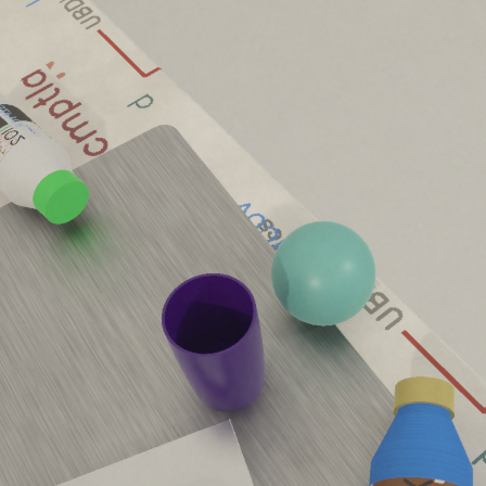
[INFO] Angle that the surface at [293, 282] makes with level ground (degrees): 52 degrees
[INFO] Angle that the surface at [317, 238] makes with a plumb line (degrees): 79 degrees
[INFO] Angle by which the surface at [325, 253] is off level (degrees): 11 degrees
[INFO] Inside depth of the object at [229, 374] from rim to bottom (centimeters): 6.5 cm
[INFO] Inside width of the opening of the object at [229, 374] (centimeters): 4.2 cm
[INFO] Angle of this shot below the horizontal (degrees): 55 degrees
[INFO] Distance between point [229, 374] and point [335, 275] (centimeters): 7.4 cm
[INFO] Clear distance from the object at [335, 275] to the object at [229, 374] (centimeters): 2.1 cm
